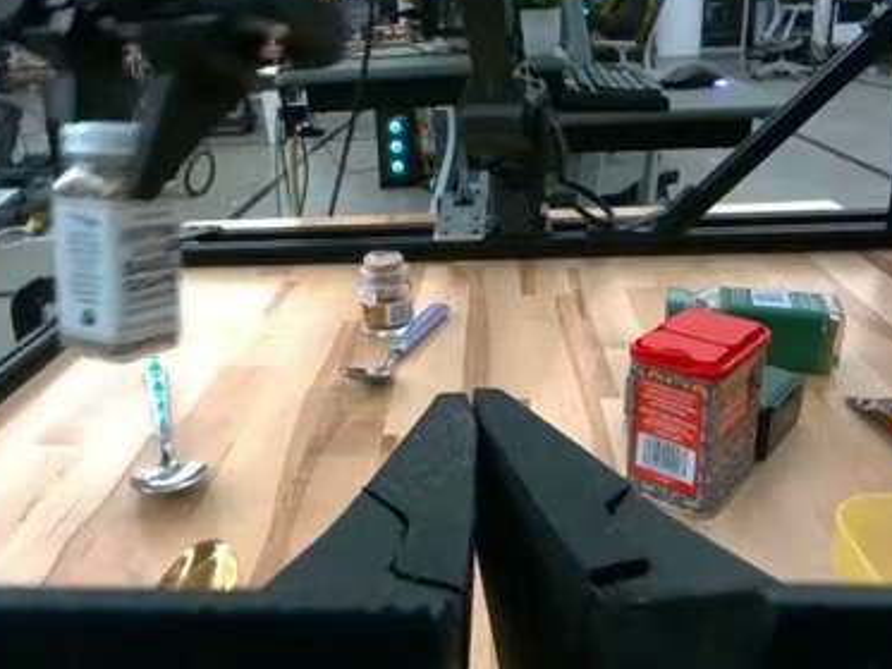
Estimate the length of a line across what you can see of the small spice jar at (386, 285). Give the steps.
Physical span ≈ 6.3 cm
Edge pixels: (386, 252), (386, 333)
Apparent span = 333 - 252 = 81 px
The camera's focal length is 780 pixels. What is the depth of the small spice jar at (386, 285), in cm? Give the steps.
Depth = focal length * physical span / apparent span = 780 * 6.3 / 81 = 60.7 cm
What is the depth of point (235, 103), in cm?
36.9
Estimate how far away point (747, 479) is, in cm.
39.8
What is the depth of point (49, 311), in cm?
66.3
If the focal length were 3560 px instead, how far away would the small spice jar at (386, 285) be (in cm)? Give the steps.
Depth = focal length * physical span / apparent span = 3560 * 6.3 / 81 = 276.9 cm
